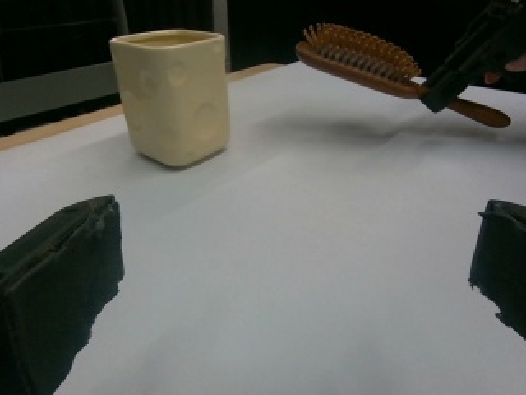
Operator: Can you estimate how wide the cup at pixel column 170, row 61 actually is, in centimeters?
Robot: roughly 9.7 cm
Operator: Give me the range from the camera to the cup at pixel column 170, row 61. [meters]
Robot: roughly 0.283 m
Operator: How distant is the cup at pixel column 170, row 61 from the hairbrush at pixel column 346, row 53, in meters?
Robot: roughly 0.172 m
